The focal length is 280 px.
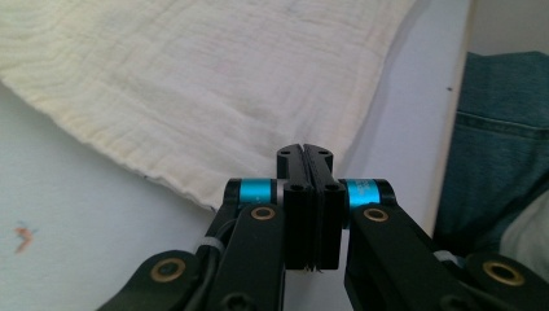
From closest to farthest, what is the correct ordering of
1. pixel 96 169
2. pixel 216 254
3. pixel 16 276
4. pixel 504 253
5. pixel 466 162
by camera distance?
pixel 216 254, pixel 16 276, pixel 96 169, pixel 504 253, pixel 466 162

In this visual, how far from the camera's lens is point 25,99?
5.77 inches

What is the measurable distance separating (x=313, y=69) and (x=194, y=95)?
72 mm

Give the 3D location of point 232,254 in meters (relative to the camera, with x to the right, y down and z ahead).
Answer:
(-0.009, 0.020, 0.058)

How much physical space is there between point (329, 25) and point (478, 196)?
0.217 m

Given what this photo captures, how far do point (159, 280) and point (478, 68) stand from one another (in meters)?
0.350

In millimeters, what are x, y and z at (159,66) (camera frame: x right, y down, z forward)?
(-68, -52, 165)

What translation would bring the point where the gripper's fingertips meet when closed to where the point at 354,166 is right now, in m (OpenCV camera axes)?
(0.029, -0.002, 0.025)

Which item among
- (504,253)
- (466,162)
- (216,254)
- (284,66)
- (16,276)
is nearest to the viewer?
(216,254)

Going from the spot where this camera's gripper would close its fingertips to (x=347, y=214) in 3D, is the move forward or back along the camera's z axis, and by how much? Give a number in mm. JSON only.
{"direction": "back", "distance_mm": 32}

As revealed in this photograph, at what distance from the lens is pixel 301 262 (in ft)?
0.269

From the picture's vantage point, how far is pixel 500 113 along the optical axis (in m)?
0.268

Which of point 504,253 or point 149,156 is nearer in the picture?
point 149,156

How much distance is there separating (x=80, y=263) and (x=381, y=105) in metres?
0.162

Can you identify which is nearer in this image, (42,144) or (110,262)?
(110,262)

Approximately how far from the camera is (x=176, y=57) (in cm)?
16.9

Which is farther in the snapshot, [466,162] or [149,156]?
[466,162]

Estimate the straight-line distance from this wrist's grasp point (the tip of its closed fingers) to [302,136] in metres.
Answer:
0.037

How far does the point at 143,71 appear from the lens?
0.162 metres

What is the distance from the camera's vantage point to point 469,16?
8.19 inches

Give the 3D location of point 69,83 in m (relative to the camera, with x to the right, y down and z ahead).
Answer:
(-0.114, -0.040, 0.155)

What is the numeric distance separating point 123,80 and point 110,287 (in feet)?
0.355

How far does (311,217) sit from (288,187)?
0.012m

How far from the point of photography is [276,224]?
67mm

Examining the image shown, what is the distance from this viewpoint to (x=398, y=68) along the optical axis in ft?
0.573

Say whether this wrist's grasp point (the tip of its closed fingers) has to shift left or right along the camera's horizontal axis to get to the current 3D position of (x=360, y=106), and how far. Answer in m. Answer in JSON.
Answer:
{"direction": "right", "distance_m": 0.038}

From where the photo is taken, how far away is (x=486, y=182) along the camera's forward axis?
0.264 meters
